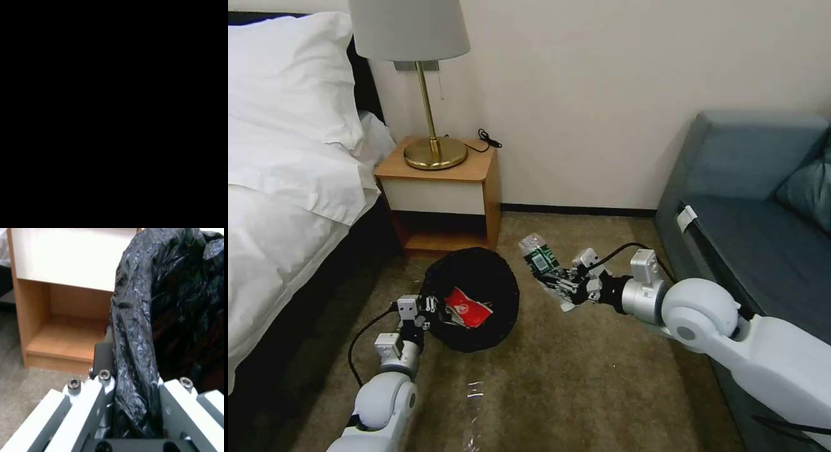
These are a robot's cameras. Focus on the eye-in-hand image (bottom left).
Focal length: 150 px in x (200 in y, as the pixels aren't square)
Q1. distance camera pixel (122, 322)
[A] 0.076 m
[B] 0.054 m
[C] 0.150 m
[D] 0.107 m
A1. D

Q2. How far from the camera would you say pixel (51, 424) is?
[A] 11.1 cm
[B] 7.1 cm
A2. B

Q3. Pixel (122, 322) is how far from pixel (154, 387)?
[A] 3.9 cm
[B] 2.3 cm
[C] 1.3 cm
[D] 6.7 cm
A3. A

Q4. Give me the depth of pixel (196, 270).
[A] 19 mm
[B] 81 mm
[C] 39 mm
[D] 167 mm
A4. D

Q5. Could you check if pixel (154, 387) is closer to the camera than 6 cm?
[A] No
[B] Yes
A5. A

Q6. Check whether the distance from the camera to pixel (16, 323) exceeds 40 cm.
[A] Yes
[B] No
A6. A

